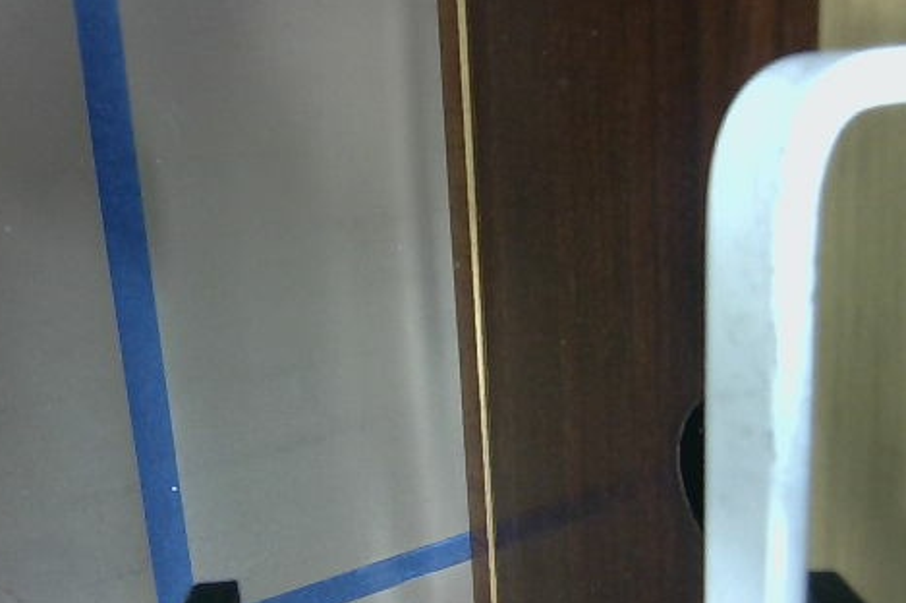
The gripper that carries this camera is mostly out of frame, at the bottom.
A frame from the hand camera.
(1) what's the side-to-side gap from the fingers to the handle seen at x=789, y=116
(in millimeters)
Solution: 31 millimeters to the right to line up with the handle seen at x=789, y=116.
